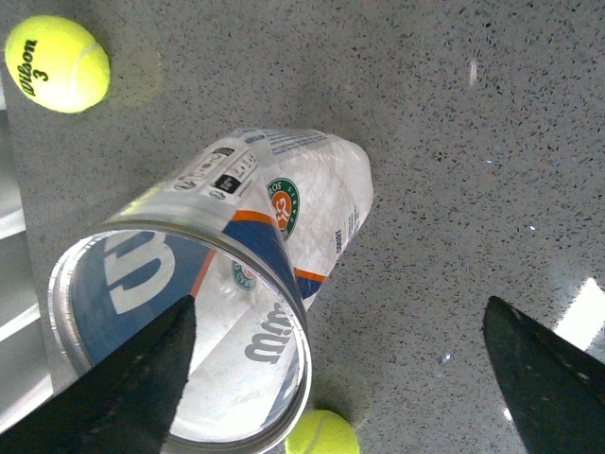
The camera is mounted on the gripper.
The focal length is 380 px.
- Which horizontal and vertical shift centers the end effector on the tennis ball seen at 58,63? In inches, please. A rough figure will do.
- 7 inches to the left; 2 inches up
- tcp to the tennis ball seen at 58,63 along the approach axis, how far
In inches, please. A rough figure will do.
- around 9 inches
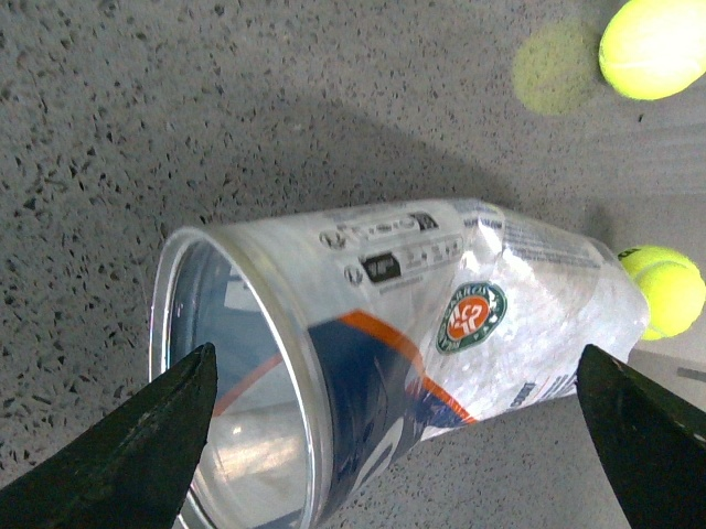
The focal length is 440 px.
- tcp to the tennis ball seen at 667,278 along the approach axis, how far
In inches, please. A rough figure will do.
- around 7 inches
